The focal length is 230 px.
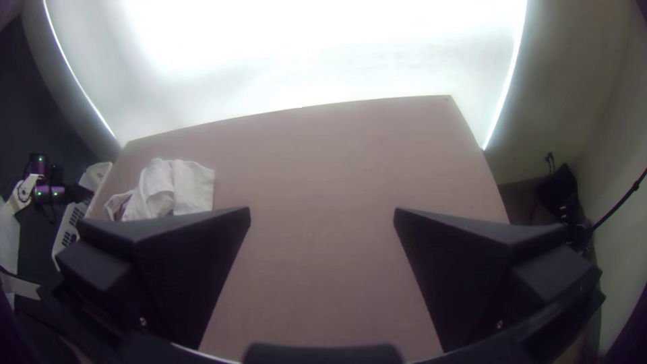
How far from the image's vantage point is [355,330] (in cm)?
25.3

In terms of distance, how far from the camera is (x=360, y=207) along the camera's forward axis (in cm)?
38.5

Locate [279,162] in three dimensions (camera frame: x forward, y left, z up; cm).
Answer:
(48.8, 9.5, -1.8)

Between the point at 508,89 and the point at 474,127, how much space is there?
21.3 cm

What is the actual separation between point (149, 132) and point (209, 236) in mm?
1129

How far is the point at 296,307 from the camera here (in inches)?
11.37

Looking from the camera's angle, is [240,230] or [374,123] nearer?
[240,230]

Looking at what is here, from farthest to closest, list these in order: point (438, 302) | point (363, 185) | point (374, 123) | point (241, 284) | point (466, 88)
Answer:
point (466, 88), point (374, 123), point (363, 185), point (241, 284), point (438, 302)

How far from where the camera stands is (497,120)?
28.50 inches

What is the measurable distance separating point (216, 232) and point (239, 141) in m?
0.52

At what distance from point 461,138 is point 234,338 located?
0.57 m

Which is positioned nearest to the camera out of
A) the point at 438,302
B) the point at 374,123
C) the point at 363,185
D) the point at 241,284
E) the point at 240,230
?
the point at 438,302

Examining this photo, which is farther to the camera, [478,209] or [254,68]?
[254,68]

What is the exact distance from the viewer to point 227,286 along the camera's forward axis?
0.32 meters

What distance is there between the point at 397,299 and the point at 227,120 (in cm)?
61.9

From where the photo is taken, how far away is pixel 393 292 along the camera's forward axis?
0.28 meters

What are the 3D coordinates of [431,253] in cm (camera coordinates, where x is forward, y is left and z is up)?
(7.3, -4.0, -3.6)

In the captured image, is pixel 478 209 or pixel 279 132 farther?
pixel 279 132

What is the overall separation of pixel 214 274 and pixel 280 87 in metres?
0.69

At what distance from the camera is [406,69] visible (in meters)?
0.63

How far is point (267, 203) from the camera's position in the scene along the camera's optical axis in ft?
1.39

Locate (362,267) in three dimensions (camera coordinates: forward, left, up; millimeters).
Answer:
(317, -58, -170)

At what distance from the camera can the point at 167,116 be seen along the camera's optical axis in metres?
0.80
